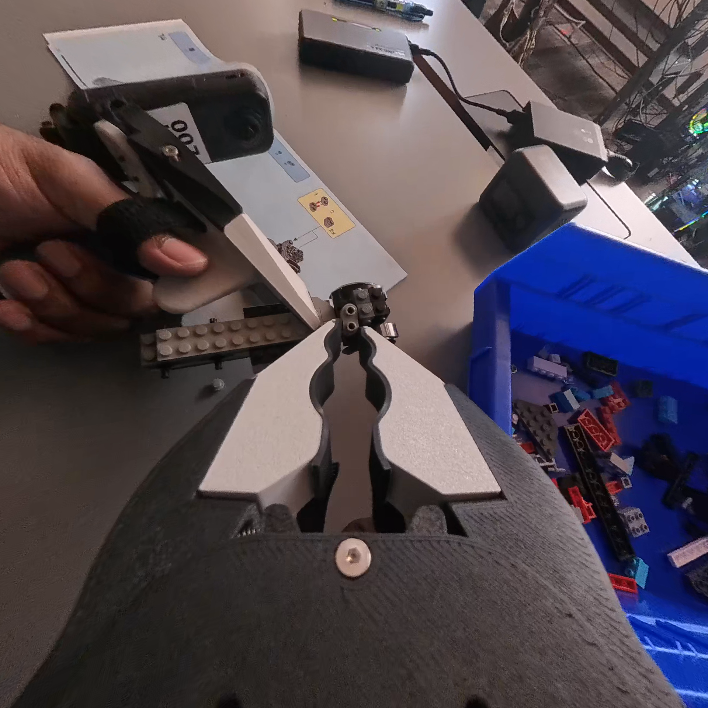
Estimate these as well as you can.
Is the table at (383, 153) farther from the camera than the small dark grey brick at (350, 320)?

yes

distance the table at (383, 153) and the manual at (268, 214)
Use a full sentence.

The distance separating the table at (383, 153) and the manual at (268, 214) is roughly 150 mm.

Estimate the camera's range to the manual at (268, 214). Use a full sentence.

The camera depth at the manual at (268, 214) is 254 mm.

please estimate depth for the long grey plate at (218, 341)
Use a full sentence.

Relative to the camera, the long grey plate at (218, 341) sits at a depth of 146 mm.

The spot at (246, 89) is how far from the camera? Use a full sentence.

From the look of it, the spot at (246, 89) is 184 mm from the camera.

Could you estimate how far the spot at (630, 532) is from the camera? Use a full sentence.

The range from the camera to the spot at (630, 532) is 219 mm.

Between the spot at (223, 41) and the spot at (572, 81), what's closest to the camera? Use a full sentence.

Of the spot at (223, 41) and the spot at (572, 81), the shallower in depth is the spot at (223, 41).

